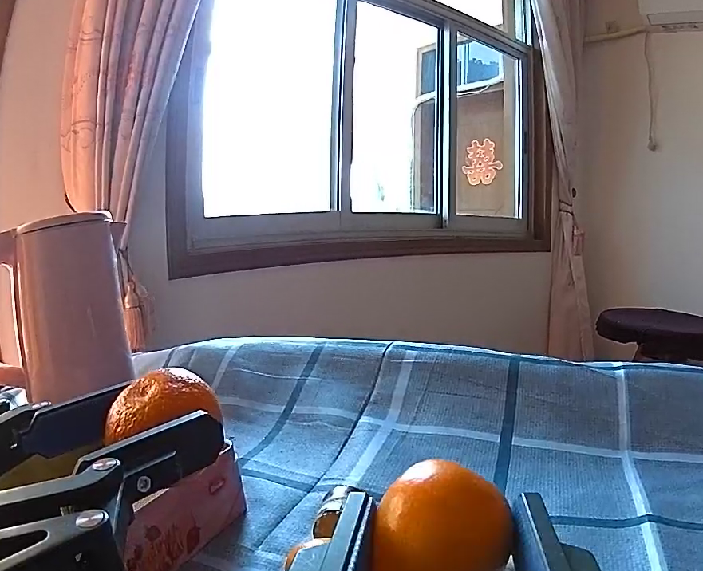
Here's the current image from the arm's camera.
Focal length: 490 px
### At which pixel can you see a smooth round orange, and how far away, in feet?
column 443, row 541, 0.3 ft

